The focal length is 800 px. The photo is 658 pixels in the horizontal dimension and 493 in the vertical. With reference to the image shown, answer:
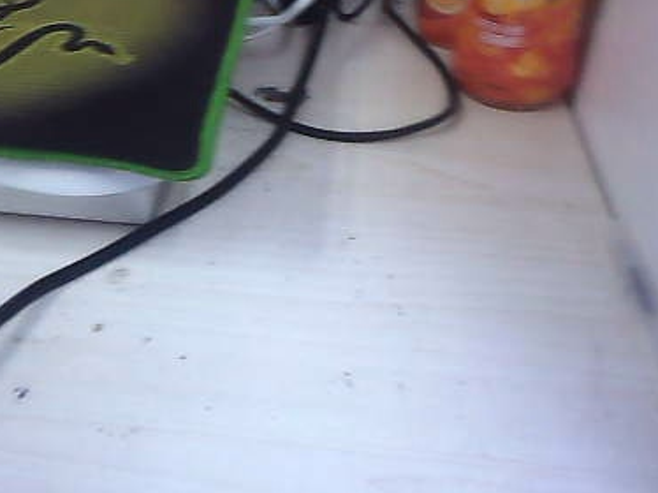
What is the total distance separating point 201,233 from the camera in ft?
1.122

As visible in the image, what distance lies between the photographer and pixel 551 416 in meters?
0.287

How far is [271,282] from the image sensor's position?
0.323m

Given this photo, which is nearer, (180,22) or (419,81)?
(180,22)

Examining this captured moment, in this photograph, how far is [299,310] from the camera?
0.313 m

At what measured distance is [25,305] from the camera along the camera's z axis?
0.980 ft

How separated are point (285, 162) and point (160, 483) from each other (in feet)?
0.598

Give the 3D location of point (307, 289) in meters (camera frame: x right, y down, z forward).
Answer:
(-0.009, 0.017, 0.323)

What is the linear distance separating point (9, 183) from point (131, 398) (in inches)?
3.47

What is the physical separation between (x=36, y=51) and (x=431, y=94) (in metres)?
0.222

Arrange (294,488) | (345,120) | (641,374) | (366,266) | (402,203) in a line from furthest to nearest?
1. (345,120)
2. (402,203)
3. (366,266)
4. (641,374)
5. (294,488)

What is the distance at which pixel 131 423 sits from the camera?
10.45 inches

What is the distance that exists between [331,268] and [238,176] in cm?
7.2

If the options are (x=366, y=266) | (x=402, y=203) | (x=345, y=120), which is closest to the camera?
(x=366, y=266)

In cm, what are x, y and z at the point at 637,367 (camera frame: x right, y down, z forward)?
(11.2, 4.4, 30.9)

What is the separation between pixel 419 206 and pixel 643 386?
11.9 cm

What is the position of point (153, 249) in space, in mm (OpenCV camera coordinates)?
(-74, 1, 332)

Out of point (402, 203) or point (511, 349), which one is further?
point (402, 203)

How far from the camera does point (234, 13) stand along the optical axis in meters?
0.361

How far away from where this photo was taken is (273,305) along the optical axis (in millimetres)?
314

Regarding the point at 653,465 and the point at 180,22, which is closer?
the point at 653,465

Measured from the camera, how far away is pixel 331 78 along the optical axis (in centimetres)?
45.7

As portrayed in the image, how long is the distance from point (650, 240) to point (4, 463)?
0.264 meters
